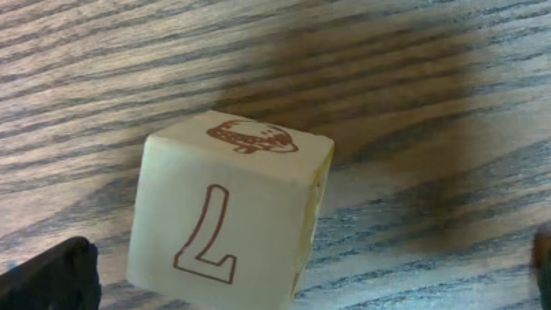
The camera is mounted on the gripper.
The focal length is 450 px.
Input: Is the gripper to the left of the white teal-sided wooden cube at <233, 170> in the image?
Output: No
